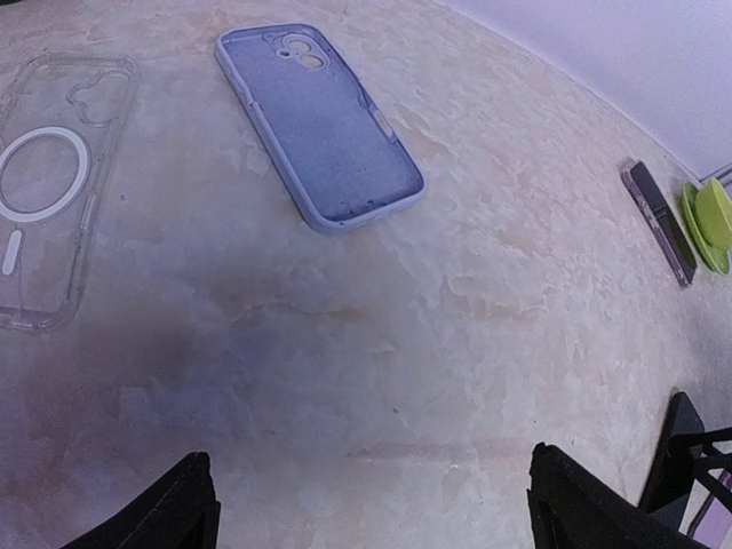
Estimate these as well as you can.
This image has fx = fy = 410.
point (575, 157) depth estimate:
13.2 inches
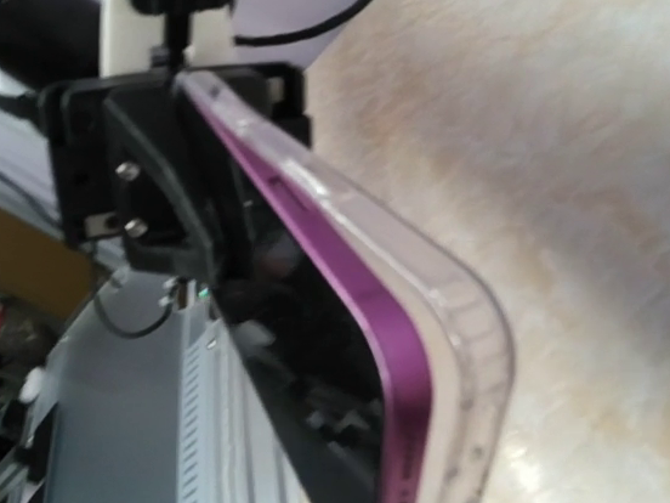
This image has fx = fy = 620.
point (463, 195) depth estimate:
14.5 inches
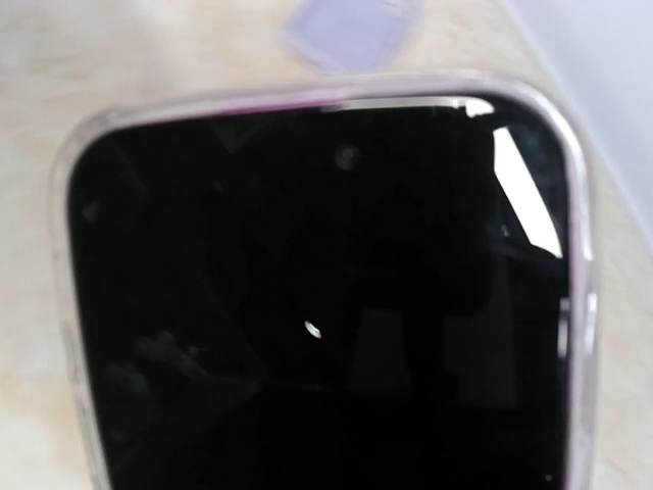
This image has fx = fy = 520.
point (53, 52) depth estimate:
9.9 inches
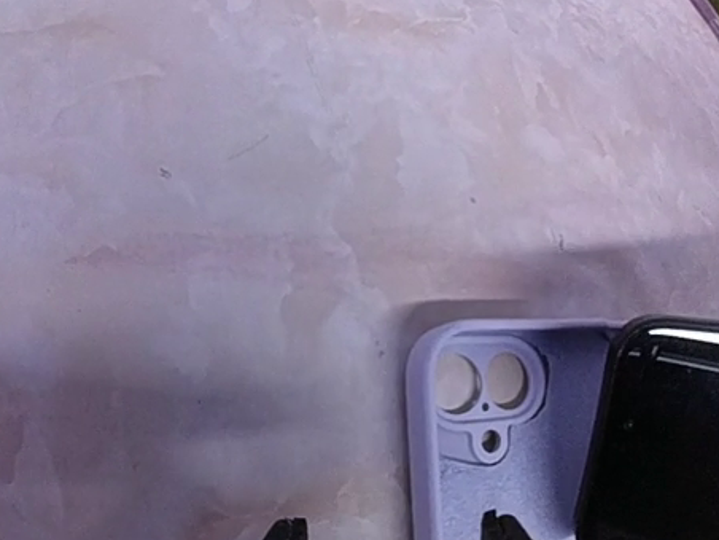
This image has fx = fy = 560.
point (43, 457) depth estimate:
4.0 inches
